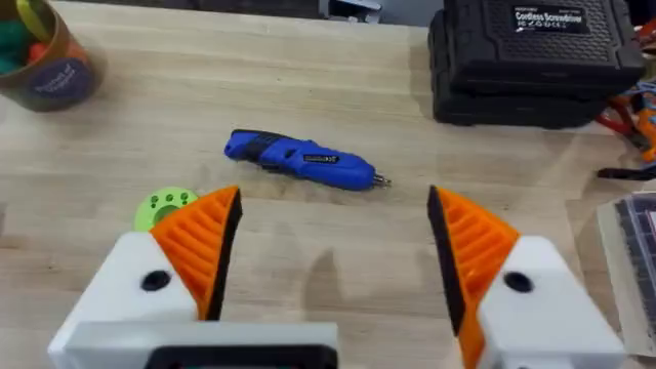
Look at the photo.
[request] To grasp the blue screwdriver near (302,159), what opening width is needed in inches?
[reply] 2.1 inches
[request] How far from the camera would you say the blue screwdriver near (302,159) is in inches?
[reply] 19.2 inches
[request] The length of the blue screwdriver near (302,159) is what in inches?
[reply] 8.7 inches
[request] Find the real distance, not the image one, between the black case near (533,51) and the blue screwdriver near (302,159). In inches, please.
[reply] 12.3 inches
